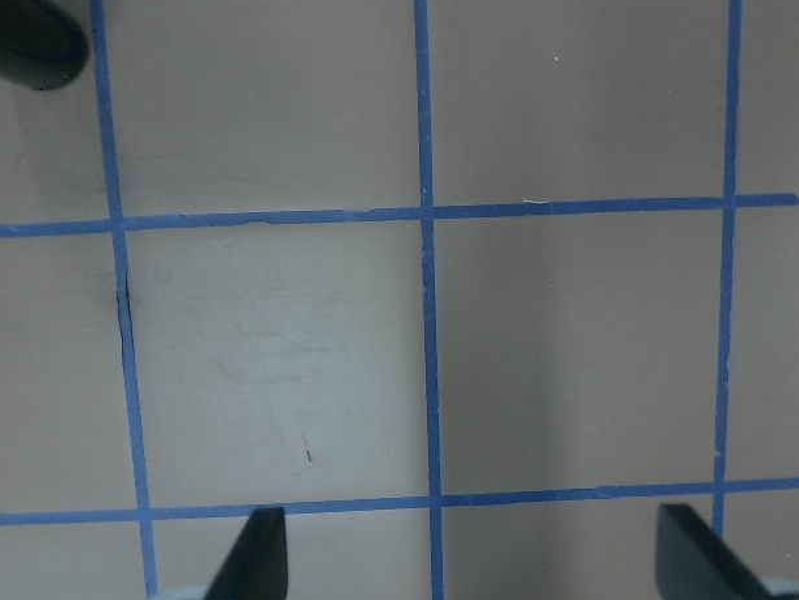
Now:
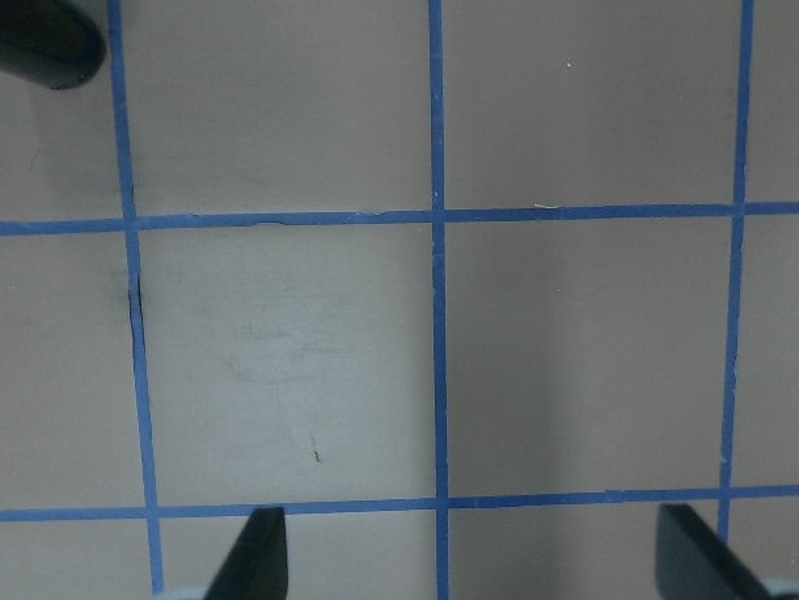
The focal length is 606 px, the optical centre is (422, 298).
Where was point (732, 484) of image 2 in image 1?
[727, 477]
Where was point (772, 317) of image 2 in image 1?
[764, 310]
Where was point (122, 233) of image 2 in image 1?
[109, 235]
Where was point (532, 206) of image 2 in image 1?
[521, 201]
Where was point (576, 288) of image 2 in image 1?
[567, 284]
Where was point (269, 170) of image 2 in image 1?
[256, 169]
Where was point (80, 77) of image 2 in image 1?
[63, 78]
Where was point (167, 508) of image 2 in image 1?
[158, 510]
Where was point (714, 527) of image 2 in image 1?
[710, 522]
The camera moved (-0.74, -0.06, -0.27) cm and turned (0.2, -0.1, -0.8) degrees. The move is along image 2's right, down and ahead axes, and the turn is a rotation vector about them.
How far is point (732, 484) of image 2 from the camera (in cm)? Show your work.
In image 1: (727, 477)
Lens distortion: small
Without the rotation = (727, 477) rotated by (-0.2, 0.1, 0.8) degrees = (726, 484)
Shift in x = 726 - 732 = -6 px, too small to triangulate
Depth ≈ 51.4 cm
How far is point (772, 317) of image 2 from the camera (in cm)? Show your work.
In image 1: (764, 310)
Lens distortion: small
Without the rotation = (764, 310) rotated by (-0.2, 0.1, 0.8) degrees = (765, 317)
Shift in x = 765 - 772 = -7 px, too small to triangulate
Depth ≈ 49.7 cm
